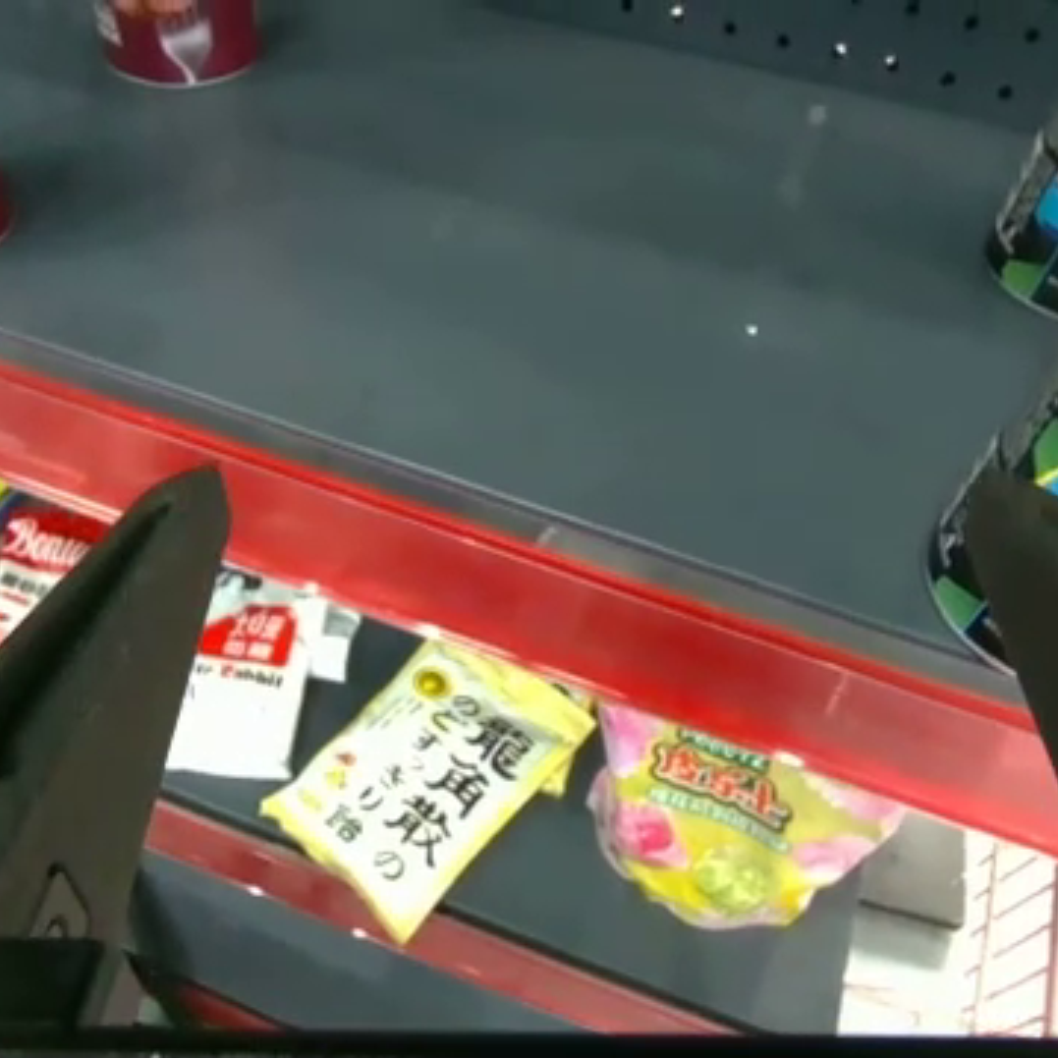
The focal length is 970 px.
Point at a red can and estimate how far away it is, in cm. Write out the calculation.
Location: (204, 48)
Endpoints: (104, 44), (257, 44)
Size in pixels = 257 - 104 = 153 px
True size ~ 6.2 cm
Depth = focal length * true size / size in pixels = 970 * 6.2 / 153 = 39.3 cm
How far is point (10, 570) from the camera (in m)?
0.724
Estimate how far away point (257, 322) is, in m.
0.315
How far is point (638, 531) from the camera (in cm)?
26.8
